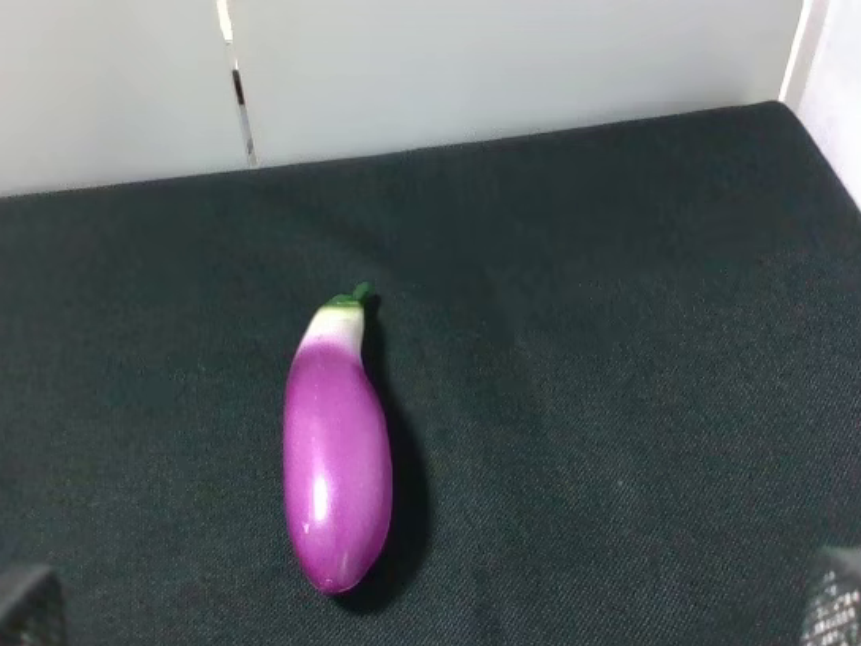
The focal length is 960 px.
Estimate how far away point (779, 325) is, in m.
0.538
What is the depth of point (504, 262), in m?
0.581
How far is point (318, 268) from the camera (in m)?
0.582
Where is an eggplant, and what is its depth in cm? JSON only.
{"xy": [337, 447], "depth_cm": 43.6}
